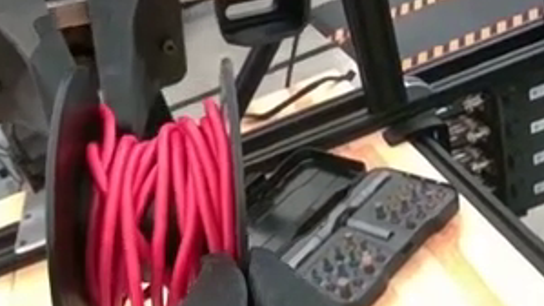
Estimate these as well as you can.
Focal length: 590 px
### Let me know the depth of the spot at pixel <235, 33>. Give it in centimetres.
Close to 24.1 cm.

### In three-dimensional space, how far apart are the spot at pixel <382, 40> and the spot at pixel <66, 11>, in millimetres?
roughly 486 mm

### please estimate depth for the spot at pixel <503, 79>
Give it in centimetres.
Maybe 68.4 cm.

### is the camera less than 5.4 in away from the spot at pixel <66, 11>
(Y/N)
N

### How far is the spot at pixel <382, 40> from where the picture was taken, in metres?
The depth is 0.629 m.

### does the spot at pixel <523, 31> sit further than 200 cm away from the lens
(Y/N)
N

